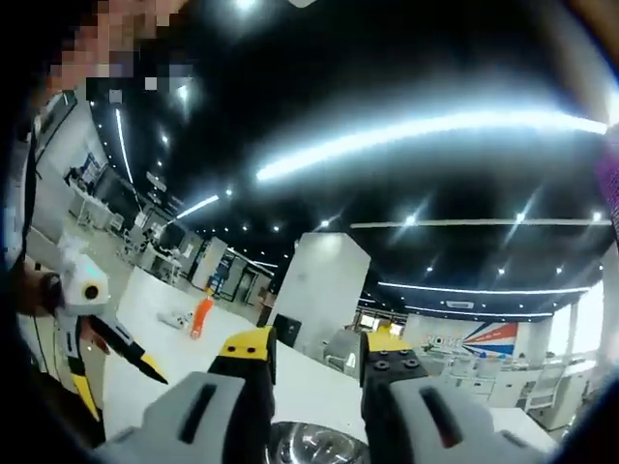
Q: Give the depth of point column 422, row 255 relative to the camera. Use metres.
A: Somewhere near 3.733 m.
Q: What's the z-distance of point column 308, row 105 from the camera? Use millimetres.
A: The camera is 2001 mm from point column 308, row 105.
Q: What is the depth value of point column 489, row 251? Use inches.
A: It's roughly 109.5 in from the lens.
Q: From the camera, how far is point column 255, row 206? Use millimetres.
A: Maybe 4378 mm.
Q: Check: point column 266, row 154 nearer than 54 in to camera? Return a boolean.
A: False
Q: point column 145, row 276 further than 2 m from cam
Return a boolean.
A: False
